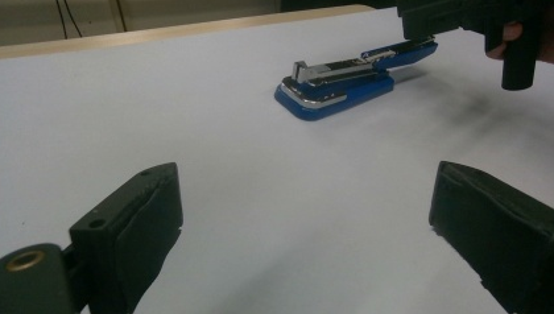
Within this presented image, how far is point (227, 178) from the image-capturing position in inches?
7.85

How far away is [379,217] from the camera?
188 mm

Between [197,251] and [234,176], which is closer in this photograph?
[197,251]

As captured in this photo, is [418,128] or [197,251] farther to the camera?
[418,128]

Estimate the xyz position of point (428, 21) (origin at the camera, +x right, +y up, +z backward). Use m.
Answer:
(0.126, 0.113, -0.238)

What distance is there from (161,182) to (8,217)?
0.490 feet

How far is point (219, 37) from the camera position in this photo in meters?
0.378

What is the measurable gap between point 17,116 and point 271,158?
0.204 meters

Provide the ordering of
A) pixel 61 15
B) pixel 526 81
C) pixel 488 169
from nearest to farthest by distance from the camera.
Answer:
pixel 488 169, pixel 526 81, pixel 61 15

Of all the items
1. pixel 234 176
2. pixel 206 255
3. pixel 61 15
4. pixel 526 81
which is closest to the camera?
pixel 206 255

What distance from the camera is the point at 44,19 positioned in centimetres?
108.3

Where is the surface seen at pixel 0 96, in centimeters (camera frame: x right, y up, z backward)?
(-23.5, 5.1, -24.1)

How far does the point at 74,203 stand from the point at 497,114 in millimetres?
389

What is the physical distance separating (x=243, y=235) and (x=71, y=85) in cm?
22.7

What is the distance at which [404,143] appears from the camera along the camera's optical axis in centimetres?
25.0

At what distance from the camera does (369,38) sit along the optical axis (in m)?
0.431

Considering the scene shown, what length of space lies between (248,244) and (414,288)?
94mm

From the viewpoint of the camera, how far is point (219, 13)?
1546 millimetres

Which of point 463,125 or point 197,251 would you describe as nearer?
point 197,251

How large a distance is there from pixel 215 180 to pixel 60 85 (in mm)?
191

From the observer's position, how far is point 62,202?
0.172 meters

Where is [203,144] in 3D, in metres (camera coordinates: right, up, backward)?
(-0.057, 0.010, -0.223)

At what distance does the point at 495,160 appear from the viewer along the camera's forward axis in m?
0.244
